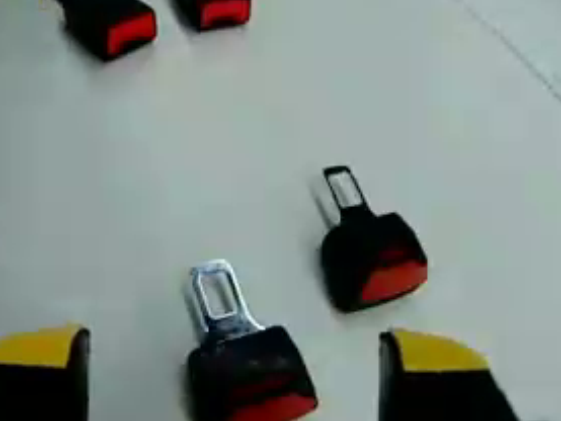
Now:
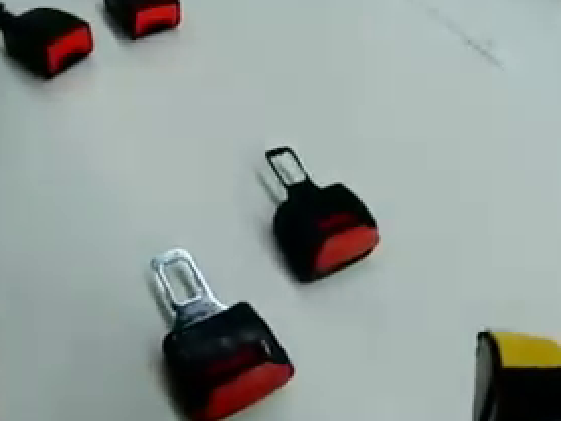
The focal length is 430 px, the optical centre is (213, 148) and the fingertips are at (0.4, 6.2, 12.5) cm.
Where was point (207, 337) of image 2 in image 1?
[236, 357]
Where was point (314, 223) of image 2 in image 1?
[364, 252]
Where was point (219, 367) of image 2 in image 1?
[243, 389]
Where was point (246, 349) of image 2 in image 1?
[274, 374]
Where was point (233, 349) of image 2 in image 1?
[261, 373]
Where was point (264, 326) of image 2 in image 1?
[296, 354]
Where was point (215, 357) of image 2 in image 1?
[241, 379]
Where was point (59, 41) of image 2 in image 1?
[122, 24]
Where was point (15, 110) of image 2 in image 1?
[69, 93]
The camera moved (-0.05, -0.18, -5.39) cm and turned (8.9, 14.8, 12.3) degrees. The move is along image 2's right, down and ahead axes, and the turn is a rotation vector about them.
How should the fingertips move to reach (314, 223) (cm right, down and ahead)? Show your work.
In image 1: (364, 252)
Lens distortion: too large to triangulate
Depth ≈ 22.8 cm
Right of the camera ≈ 5.5 cm
Down from the camera ≈ 4.1 cm
Offset = (right, down, depth) - fingertips = (5.5, 4.1, 22.8) - (0.4, 6.2, 12.5) = (5.1, -2.1, 10.3) cm
Would the fingertips close on that exact spot? no
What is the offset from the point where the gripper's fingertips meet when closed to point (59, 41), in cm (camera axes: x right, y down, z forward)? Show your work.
In image 1: (122, 24)
Lens distortion: too large to triangulate
Depth ≈ 30.1 cm
Right of the camera ≈ -11.5 cm
Down from the camera ≈ -8.0 cm
Offset = (right, down, depth) - fingertips = (-11.5, -8.0, 30.1) - (0.4, 6.2, 12.5) = (-11.9, -14.2, 17.6) cm
Would the fingertips close on that exact spot? no
